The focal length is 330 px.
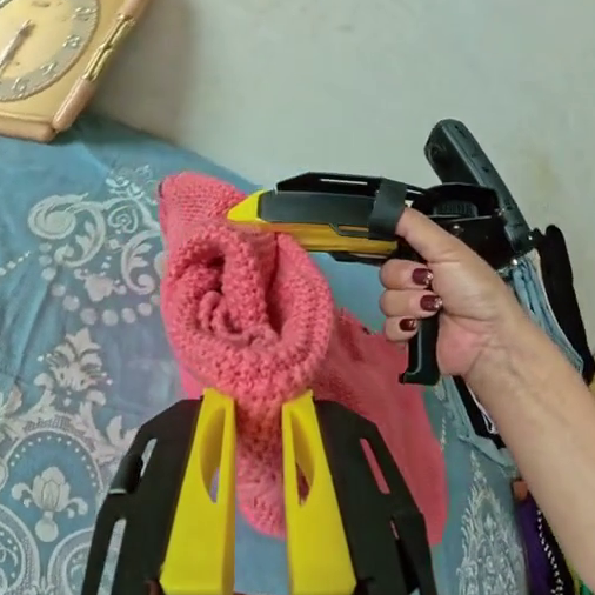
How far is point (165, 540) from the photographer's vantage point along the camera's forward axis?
54 millimetres

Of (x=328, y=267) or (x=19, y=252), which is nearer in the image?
(x=19, y=252)

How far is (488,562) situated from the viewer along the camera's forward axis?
0.493 metres

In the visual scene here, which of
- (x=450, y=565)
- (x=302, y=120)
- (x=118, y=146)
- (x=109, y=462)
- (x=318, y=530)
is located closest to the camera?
(x=318, y=530)

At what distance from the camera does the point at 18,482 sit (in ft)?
0.608

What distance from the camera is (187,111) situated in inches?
26.14

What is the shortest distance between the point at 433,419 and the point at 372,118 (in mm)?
675

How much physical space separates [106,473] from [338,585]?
0.291m

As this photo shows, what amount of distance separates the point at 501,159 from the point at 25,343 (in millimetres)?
1044

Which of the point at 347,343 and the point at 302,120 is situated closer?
the point at 347,343

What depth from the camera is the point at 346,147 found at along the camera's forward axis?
0.759 m

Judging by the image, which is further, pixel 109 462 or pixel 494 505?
pixel 494 505

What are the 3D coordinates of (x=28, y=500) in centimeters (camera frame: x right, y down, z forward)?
(-23.3, 15.7, 18.2)

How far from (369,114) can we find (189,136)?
394mm

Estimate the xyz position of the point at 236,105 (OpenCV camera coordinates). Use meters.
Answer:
(-0.115, -0.425, 0.671)

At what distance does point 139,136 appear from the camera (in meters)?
0.642

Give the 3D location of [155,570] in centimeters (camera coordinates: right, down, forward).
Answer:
(-2.9, 5.4, 4.7)

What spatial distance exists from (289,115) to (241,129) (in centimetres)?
10.8

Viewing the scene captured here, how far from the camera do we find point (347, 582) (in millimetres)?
50

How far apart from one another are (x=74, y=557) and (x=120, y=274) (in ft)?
1.118

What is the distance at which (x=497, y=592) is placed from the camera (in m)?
0.454

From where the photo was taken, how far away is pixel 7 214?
1.144 ft

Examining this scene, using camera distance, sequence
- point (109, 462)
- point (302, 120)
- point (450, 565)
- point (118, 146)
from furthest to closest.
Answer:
1. point (302, 120)
2. point (118, 146)
3. point (450, 565)
4. point (109, 462)
